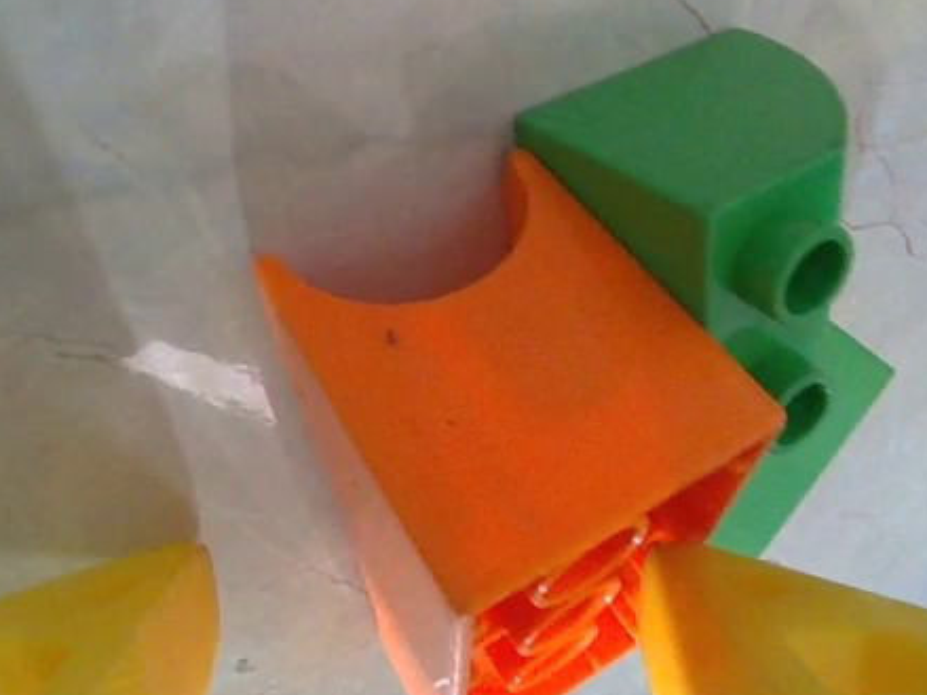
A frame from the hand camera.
**Question:** The arm sets a ruler down so it separates the green brick at (702,153) from the orange lego at (539,423). Which side of the ruler is the green brick at (702,153) on in the image, left or right?
**Answer:** Right.

**Question:** If the image were flipped top-to-bottom, would the orange lego at (539,423) lie to the right or left of the green brick at (702,153)?
**Answer:** Left.

